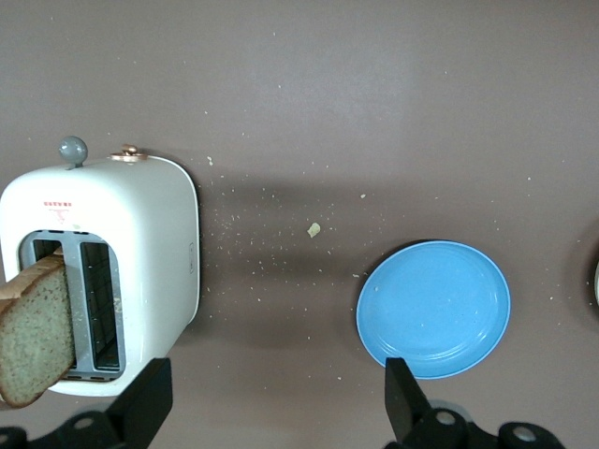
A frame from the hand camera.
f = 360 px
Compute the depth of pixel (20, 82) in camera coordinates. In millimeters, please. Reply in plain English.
It's roughly 428 millimetres from the lens.

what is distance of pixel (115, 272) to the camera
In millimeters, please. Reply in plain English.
About 316 millimetres from the camera.

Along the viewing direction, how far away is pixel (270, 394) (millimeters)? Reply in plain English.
534 millimetres.

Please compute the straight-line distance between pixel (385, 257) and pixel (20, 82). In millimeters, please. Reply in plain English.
Around 494 millimetres.

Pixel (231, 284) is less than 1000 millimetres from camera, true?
Yes.

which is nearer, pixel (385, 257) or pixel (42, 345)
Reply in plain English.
Closer: pixel (42, 345)

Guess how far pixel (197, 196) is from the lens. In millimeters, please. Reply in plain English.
It's about 456 millimetres away.

